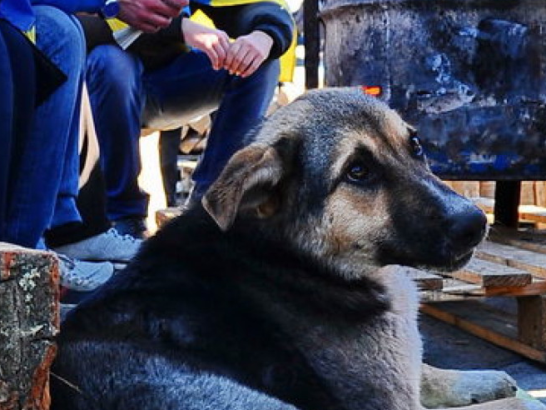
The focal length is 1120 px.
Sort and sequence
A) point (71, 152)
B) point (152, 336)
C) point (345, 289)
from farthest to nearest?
point (71, 152) → point (345, 289) → point (152, 336)

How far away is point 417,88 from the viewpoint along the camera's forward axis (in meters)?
4.80

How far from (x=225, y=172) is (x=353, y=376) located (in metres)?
0.63

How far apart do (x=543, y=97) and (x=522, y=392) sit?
5.05ft

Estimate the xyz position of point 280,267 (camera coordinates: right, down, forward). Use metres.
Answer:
(0.02, 0.17, 3.02)

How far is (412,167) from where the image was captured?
319cm

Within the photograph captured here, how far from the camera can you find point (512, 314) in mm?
5152

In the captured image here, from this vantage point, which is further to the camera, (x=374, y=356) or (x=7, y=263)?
(x=374, y=356)

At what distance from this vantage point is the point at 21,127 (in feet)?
11.8

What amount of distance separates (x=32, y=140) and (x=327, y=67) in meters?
1.91

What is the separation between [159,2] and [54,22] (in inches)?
15.4

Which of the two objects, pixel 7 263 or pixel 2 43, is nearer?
pixel 7 263

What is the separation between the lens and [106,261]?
4744 mm

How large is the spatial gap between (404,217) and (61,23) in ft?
5.46

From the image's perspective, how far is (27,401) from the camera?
182cm

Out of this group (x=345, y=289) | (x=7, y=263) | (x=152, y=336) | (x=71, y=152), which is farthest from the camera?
(x=71, y=152)

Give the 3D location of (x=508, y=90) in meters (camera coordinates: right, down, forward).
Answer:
(0.97, -0.48, 4.75)

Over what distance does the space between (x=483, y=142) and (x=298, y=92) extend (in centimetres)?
812

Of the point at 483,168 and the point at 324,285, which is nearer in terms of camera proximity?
the point at 324,285

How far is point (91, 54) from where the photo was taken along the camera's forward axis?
5.41 meters

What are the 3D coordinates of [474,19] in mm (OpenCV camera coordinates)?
(835, -773, 4754)

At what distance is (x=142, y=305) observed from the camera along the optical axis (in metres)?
2.71

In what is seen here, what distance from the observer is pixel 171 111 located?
611 cm
